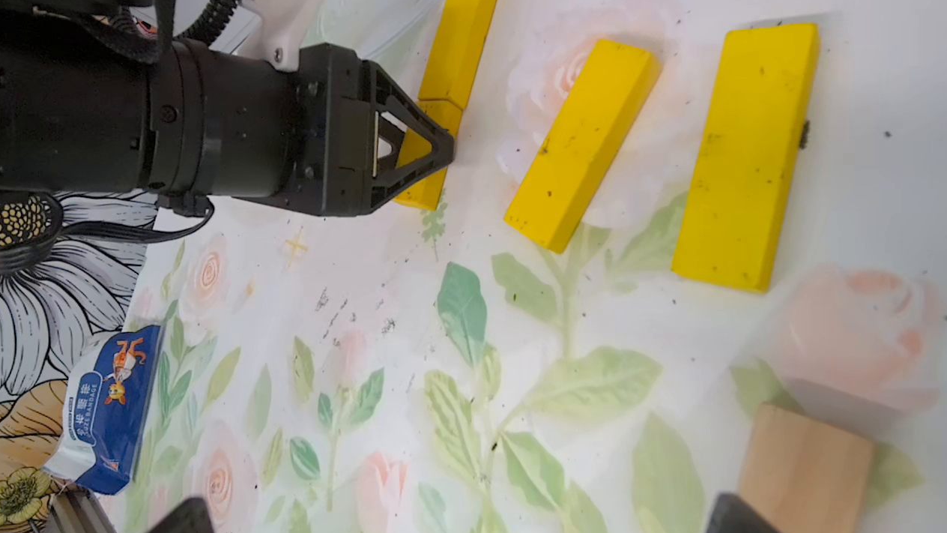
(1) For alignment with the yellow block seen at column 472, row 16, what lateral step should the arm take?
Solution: Right: 0.6 cm.
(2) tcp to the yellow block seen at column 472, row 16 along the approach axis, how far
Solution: ~25.8 cm.
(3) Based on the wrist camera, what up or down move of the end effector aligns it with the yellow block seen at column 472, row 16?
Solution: Up: 5.8 cm.
